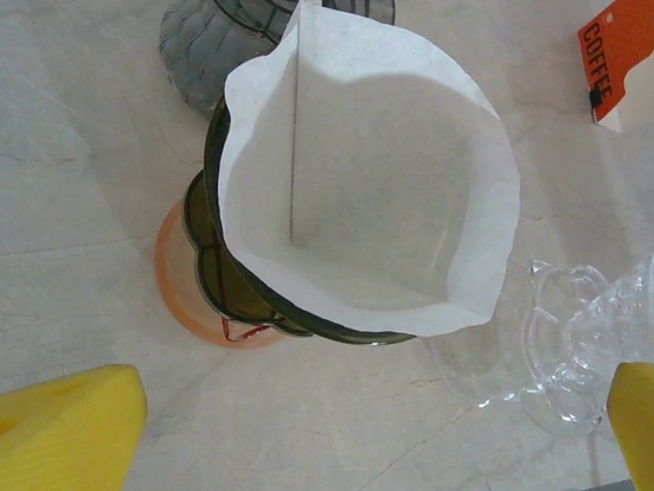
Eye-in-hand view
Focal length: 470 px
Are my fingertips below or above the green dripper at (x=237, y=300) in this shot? below
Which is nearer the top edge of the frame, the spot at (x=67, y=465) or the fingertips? the fingertips
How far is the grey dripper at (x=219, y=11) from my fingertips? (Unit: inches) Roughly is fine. approximately 8 in
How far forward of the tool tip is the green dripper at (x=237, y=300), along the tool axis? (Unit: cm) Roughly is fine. approximately 9 cm
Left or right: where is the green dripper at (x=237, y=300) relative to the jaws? left
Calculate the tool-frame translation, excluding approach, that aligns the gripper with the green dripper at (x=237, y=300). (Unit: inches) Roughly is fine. left by 2 in, down by 2 in
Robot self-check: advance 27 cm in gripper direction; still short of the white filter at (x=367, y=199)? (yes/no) no
